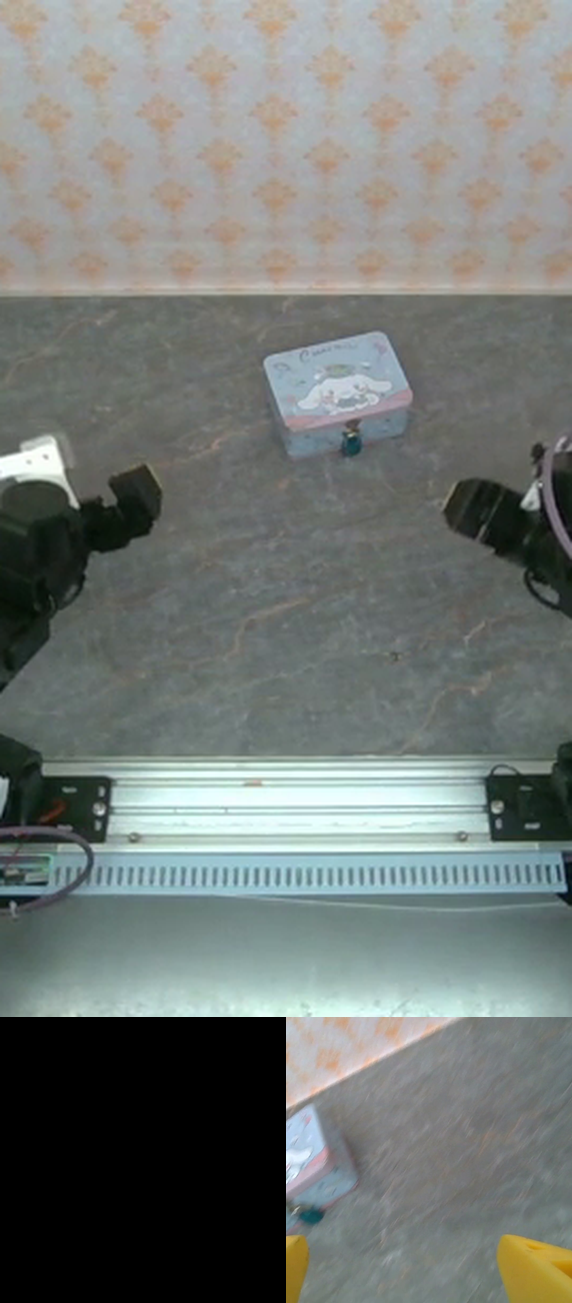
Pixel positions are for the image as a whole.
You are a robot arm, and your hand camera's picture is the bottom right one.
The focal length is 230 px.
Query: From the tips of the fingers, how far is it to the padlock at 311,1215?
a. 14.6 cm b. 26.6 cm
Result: b. 26.6 cm
